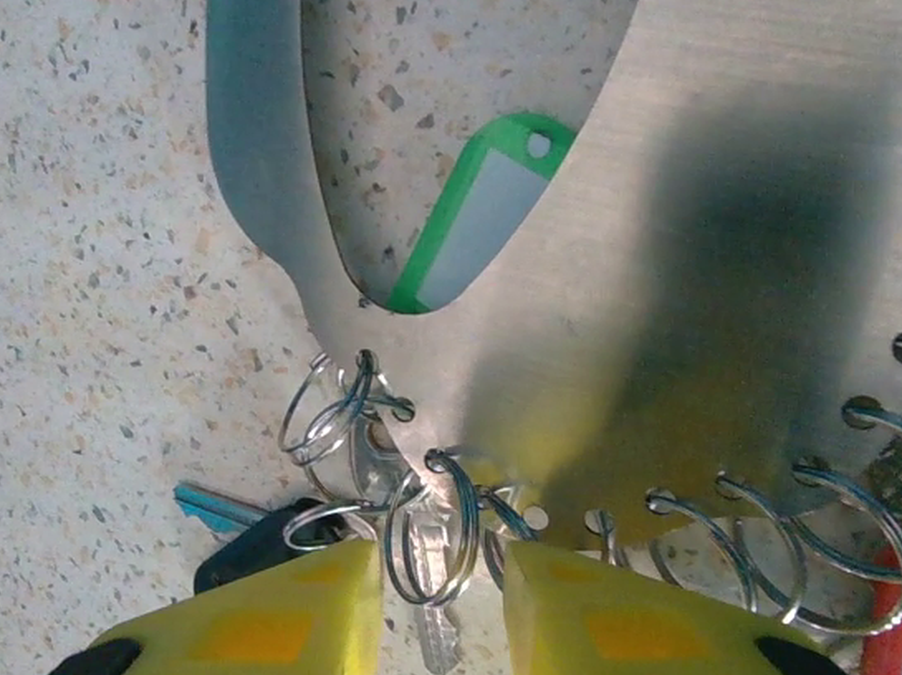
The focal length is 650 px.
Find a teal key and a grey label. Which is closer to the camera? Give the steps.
Teal key: at (217, 505), depth ≈ 13.9 cm
Grey label: at (480, 219), depth ≈ 10.0 cm
Depths: 10.0 < 13.9
Closer to the camera: grey label
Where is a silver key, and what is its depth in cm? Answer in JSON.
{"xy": [436, 632], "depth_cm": 12.0}
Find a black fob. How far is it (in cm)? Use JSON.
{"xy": [257, 543], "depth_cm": 12.4}
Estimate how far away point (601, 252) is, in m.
0.087
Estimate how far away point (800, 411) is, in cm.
8.1
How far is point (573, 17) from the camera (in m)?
0.091
